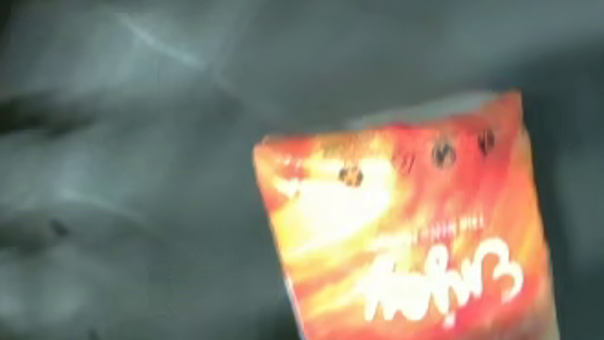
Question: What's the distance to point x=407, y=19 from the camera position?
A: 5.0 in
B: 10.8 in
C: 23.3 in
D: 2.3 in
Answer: A: 5.0 in

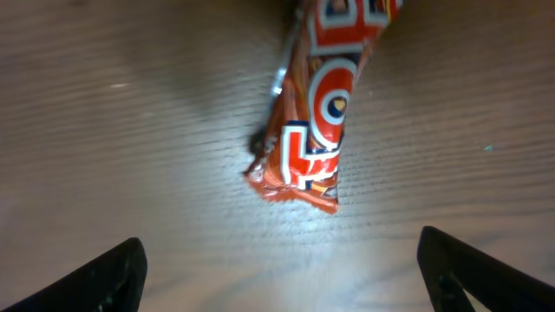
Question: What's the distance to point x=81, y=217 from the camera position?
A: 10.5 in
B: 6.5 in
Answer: B: 6.5 in

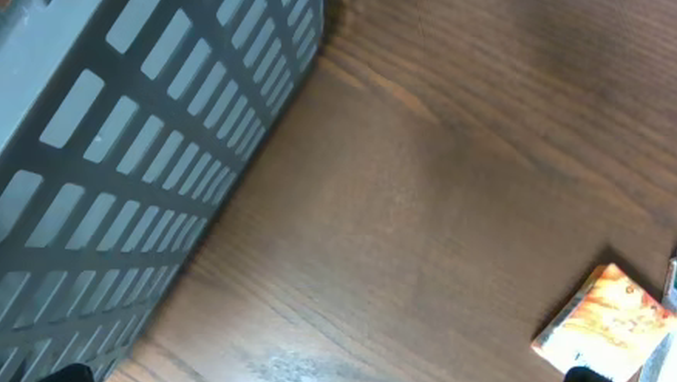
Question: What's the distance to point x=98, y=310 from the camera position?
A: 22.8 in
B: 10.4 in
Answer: B: 10.4 in

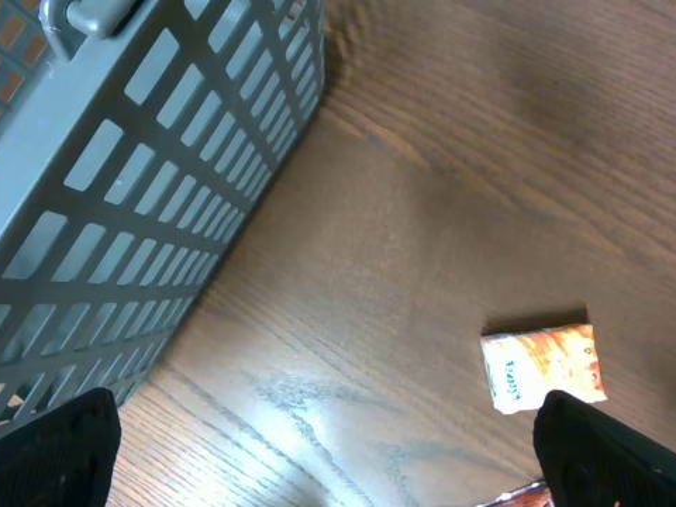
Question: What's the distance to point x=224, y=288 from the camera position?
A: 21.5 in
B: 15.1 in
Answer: B: 15.1 in

